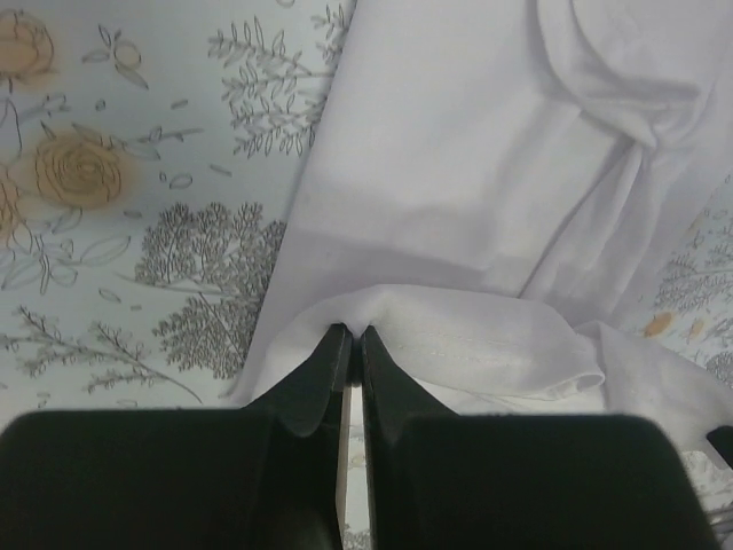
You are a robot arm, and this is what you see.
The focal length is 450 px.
Which is at a greater distance from the camera, the spot at (112, 37) or the spot at (203, 248)?
Answer: the spot at (203, 248)
Guess how far the spot at (655, 189) is from the lens.
Answer: about 8.8 inches
Distance of the spot at (655, 189) relative to the spot at (633, 219)?
Answer: about 0.7 inches
